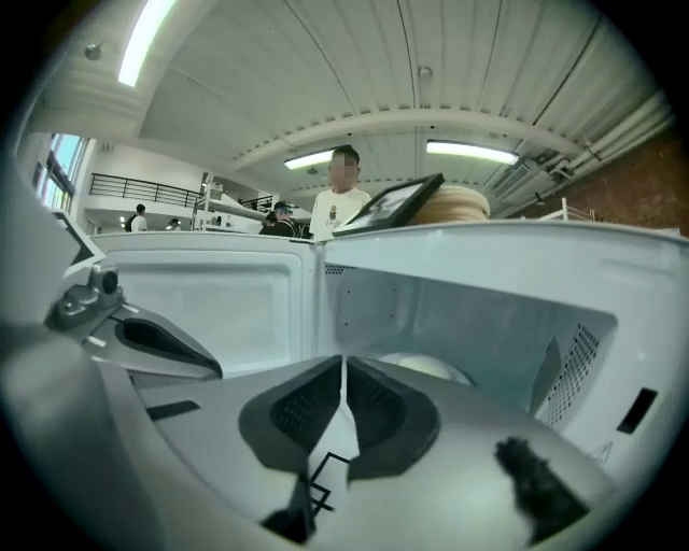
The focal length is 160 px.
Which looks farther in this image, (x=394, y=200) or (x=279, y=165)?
(x=279, y=165)

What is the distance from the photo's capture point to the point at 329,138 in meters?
1.954

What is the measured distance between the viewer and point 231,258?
0.607ft

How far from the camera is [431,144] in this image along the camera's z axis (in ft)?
4.928

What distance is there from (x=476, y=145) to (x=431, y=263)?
2.401 m

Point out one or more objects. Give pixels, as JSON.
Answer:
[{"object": "bun", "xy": [430, 369]}]

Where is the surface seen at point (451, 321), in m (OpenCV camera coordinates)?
(0.222, 0.100, 0.309)

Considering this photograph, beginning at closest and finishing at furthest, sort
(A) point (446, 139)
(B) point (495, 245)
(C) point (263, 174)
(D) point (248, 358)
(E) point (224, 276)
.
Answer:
(B) point (495, 245), (E) point (224, 276), (D) point (248, 358), (A) point (446, 139), (C) point (263, 174)

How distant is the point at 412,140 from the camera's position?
1.868 m

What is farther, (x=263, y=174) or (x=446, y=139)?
(x=263, y=174)

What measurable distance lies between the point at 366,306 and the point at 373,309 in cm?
2.1

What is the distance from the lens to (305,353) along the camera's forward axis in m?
0.258

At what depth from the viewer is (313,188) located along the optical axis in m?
3.671

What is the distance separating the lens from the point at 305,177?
123.37 inches

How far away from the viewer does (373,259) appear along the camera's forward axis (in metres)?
0.144

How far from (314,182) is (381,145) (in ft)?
5.902

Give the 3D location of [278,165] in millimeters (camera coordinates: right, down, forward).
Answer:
(-1308, -2059, 2607)

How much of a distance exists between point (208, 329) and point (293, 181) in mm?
3969
